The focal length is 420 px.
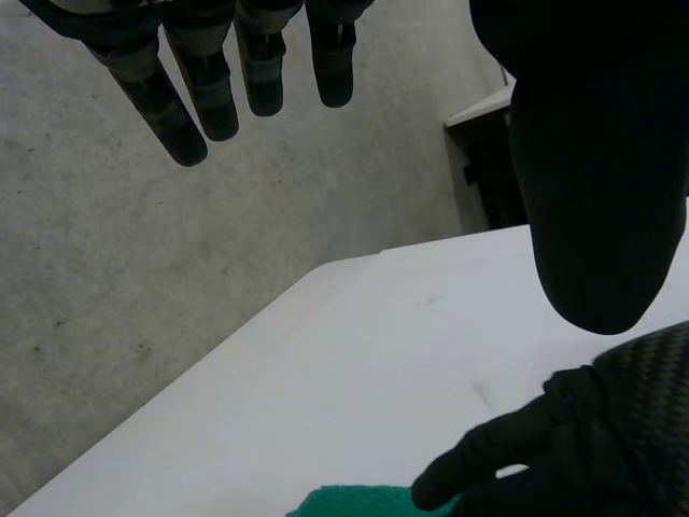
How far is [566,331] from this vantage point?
1.335ft

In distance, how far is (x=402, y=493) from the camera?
266mm
